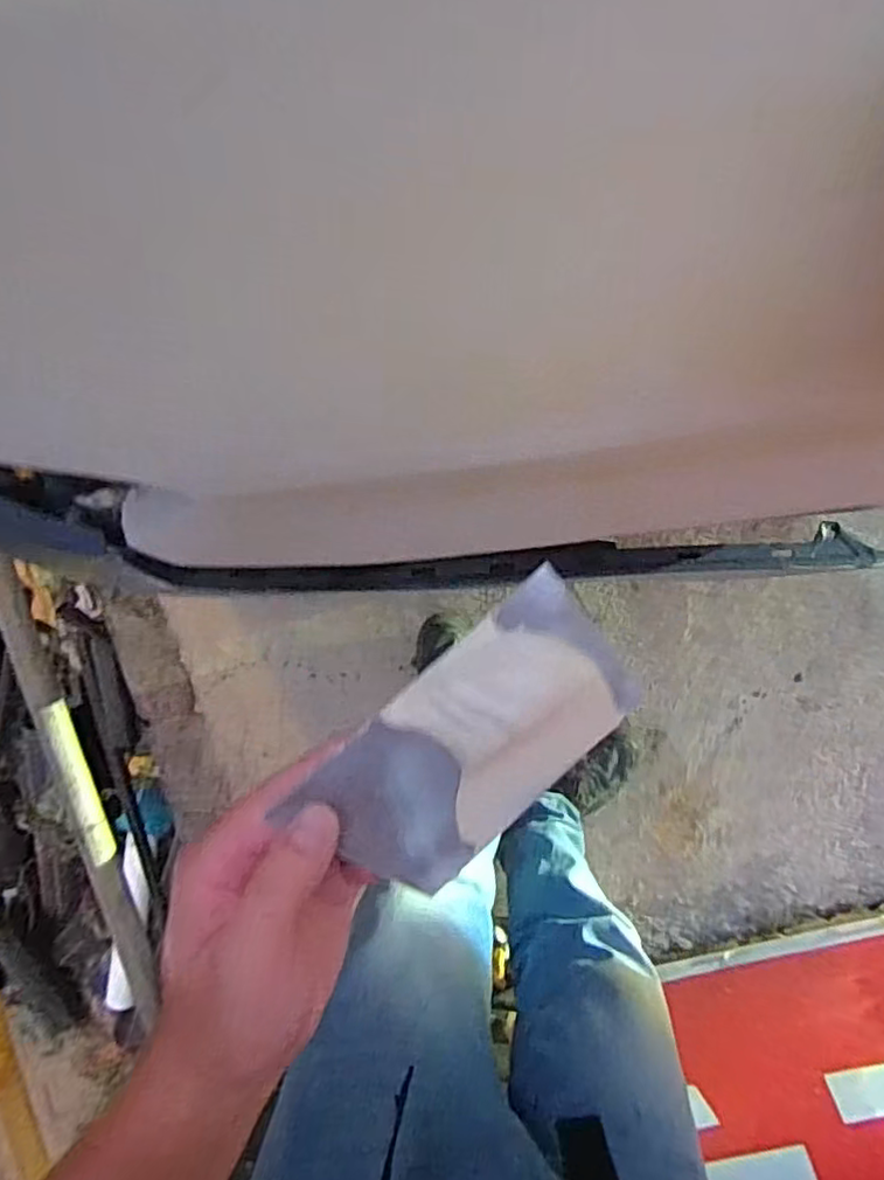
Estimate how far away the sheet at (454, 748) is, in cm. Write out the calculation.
Edges: (340, 859), (597, 626)
Physical size ≈ 13.9 cm
Apparent size = √((597 − 340)² + (859 − 626)²) = 347 px
Focal length ≈ 740 px
Distance = focal length × physical size / apparent size = 740 × 13.9 / 347 = 29.6 cm
